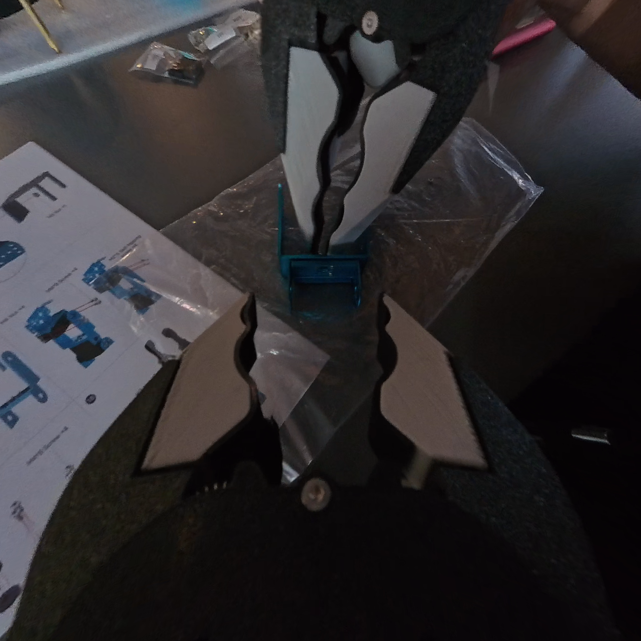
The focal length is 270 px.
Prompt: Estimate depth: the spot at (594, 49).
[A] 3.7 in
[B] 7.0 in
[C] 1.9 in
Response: [B] 7.0 in

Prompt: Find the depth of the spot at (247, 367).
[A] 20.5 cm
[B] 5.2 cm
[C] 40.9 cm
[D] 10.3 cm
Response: [D] 10.3 cm

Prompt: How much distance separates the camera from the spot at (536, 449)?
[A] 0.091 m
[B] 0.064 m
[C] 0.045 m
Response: [B] 0.064 m

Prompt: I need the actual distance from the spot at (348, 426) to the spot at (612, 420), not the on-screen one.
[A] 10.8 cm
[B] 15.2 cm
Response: [B] 15.2 cm

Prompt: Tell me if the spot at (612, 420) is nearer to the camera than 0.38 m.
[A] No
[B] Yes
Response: [B] Yes

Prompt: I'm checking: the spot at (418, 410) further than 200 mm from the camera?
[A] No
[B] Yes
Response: [A] No

